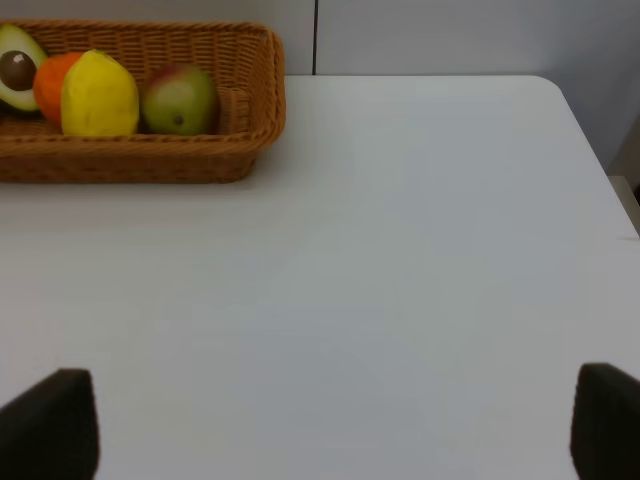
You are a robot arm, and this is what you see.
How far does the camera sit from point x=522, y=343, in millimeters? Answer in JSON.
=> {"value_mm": 447}
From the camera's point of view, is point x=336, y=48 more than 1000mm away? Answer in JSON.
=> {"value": false}
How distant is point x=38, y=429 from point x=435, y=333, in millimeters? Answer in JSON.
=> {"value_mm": 381}
